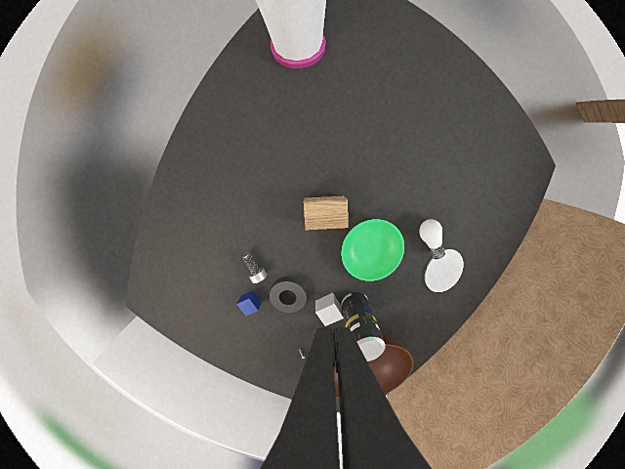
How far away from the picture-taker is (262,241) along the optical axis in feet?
1.249

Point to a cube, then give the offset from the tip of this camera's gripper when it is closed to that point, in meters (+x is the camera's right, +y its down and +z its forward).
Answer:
[328, 309], offset (0.018, 0.083, 0.274)

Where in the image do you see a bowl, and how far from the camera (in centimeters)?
[372,250], 38.0 centimeters

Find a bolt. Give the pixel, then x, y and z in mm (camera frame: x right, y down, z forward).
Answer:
[256, 272], at (-97, 65, 375)

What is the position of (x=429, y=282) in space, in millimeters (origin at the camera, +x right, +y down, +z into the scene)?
(234, 97, 400)

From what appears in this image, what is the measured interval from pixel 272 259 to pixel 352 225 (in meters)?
0.150

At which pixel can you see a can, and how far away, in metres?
[362,324], 0.311 metres

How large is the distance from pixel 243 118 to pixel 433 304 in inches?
20.29

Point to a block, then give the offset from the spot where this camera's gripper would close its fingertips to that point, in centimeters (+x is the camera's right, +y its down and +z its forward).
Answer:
(325, 212), offset (0.9, -7.9, 21.8)

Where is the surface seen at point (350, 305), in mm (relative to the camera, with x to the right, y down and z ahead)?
(65, 123, 371)

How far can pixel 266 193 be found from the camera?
35.7 cm

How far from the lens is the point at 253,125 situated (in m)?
0.325

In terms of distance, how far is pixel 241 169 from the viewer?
0.346m

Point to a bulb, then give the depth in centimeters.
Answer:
[433,237], 33.5 centimeters

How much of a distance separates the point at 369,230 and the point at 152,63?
1865mm

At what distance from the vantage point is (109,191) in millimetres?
1255

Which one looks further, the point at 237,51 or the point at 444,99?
the point at 444,99

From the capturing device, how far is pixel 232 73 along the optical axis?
296 millimetres

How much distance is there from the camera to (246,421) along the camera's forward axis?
48.3 cm

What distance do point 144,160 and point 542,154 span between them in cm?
198.9

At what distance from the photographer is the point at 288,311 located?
39.9 centimetres

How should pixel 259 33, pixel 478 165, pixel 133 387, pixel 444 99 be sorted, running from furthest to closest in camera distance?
1. pixel 133 387
2. pixel 478 165
3. pixel 444 99
4. pixel 259 33

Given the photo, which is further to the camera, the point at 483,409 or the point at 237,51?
the point at 483,409
